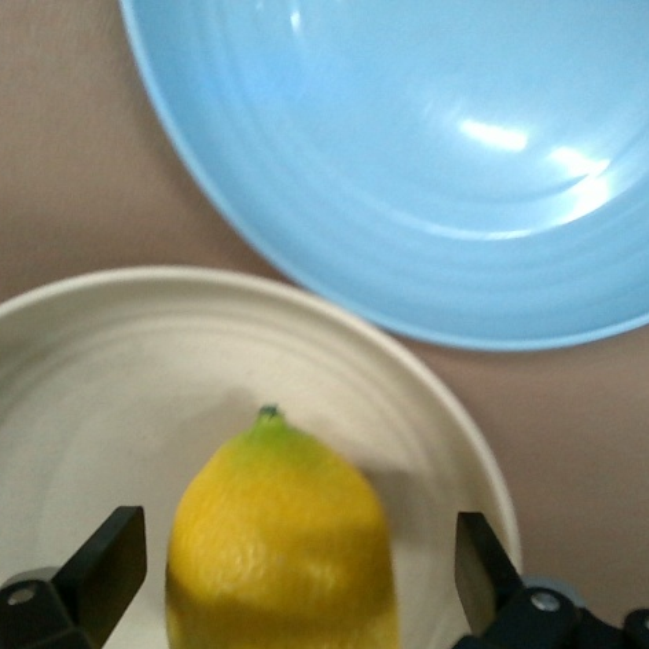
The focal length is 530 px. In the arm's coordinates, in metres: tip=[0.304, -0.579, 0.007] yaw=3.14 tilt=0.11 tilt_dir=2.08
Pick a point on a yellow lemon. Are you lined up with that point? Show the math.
Yellow lemon: at (281, 557)
Where the gripper would land: (302, 537)
Gap right in the picture ≈ -0.004 m
Gap up in the picture ≈ 0.017 m (as if seen from straight overhead; perspective puts the point's pixel below the landing spot)
Picture right, in the arm's axes = (cos(yaw), sin(yaw)) = (cos(3.14), sin(3.14)) = (-1.000, 0.002)
Picture up, in the arm's axes = (-sin(yaw), cos(yaw)) = (-0.002, -1.000)
Move = gap right * picture right + gap up * picture up = -0.004 * (-1.000, 0.002) + 0.017 * (-0.002, -1.000) = (0.004, -0.017) m
New position = tip + move = (0.304, -0.579) + (0.004, -0.017) = (0.308, -0.596) m
Distance to move = sqrt(0.004^2 + (-0.017)^2) = 0.017 m
Lined up (within 0.02 m)? 0.017 < 0.02, so yes
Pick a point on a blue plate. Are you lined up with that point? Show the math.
Blue plate: at (494, 175)
Where the gripper would land: (302, 537)
Gap right in the picture ≈ 0.059 m
Gap up in the picture ≈ 0.107 m
Picture right, in the arm's axes = (cos(yaw), sin(yaw)) = (cos(3.14), sin(3.14)) = (-1.000, 0.002)
Picture up, in the arm's axes = (-sin(yaw), cos(yaw)) = (-0.002, -1.000)
Move = gap right * picture right + gap up * picture up = 0.059 * (-1.000, 0.002) + 0.107 * (-0.002, -1.000) = (-0.059, -0.107) m
New position = tip + move = (0.304, -0.579) + (-0.059, -0.107) = (0.245, -0.686) m
Distance to move = sqrt((-0.059)^2 + (-0.107)^2) = 0.122 m
Lined up (within 0.02 m)? 0.122 >= 0.02, so no
